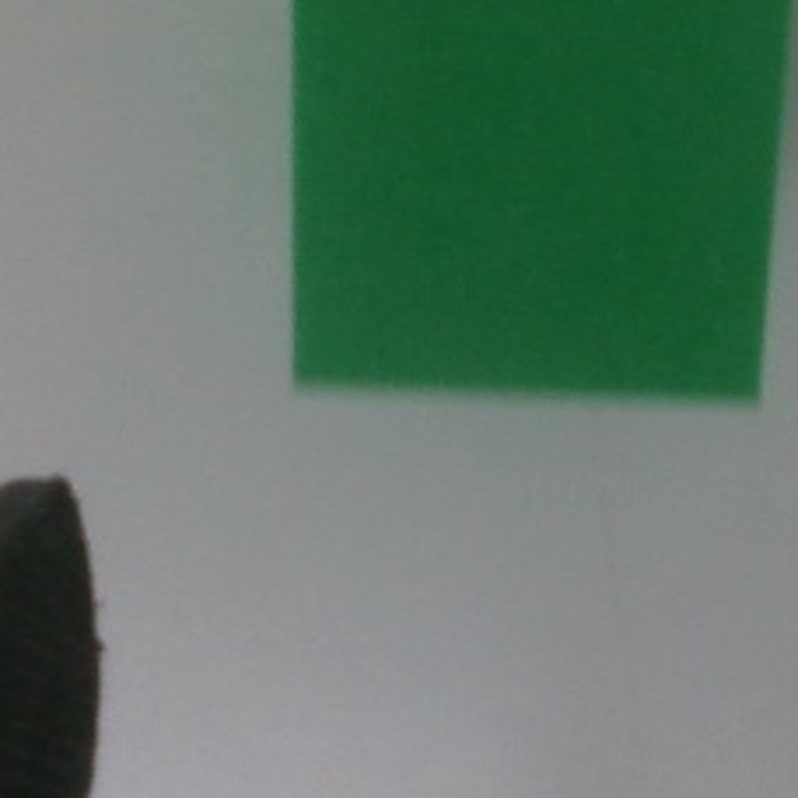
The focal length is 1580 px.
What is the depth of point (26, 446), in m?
0.219
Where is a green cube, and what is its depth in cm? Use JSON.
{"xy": [540, 12], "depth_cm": 15.0}
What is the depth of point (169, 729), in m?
0.231
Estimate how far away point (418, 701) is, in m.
0.230
